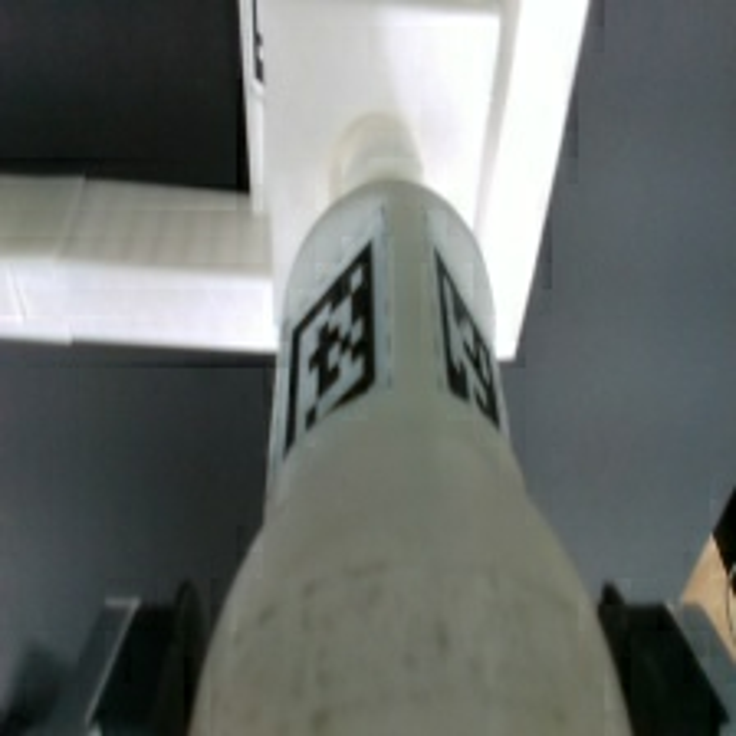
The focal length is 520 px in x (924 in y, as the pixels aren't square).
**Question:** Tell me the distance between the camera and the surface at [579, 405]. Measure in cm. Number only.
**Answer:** 26.1

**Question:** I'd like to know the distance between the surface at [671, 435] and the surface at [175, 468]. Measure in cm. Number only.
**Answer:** 25.8

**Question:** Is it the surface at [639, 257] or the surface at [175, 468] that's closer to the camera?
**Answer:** surface at [639, 257]

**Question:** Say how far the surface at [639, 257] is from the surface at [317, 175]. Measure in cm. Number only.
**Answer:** 16.0

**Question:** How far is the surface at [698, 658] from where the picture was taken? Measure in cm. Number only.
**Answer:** 8.0

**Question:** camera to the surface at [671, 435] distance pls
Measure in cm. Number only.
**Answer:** 27.2

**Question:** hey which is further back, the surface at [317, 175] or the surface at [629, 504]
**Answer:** surface at [629, 504]

